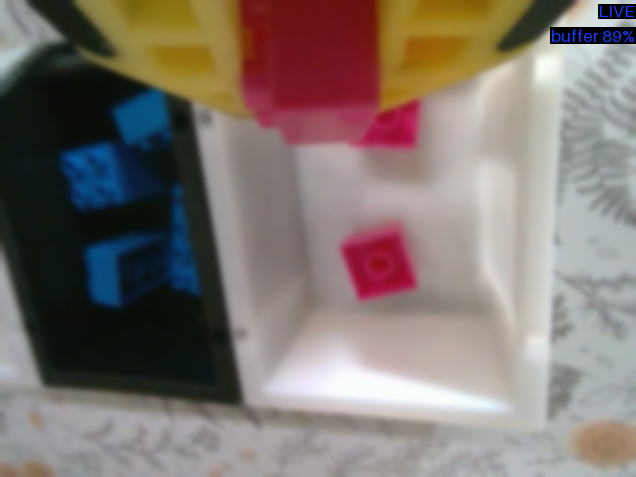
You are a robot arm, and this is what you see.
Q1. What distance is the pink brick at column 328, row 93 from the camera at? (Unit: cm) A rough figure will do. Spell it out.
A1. Six centimetres

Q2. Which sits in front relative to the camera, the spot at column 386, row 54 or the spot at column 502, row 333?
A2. The spot at column 386, row 54

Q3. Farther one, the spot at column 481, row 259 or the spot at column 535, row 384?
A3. The spot at column 481, row 259

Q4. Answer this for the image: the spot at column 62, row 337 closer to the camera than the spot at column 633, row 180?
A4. No

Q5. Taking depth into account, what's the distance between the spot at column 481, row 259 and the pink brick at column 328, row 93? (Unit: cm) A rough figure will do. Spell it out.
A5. Seventeen centimetres

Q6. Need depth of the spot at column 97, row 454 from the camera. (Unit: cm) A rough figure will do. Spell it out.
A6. Thirty-three centimetres

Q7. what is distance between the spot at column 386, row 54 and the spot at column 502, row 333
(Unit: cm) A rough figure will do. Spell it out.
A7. Thirteen centimetres

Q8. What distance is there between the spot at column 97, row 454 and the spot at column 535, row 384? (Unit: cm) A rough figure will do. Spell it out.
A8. Thirty-six centimetres

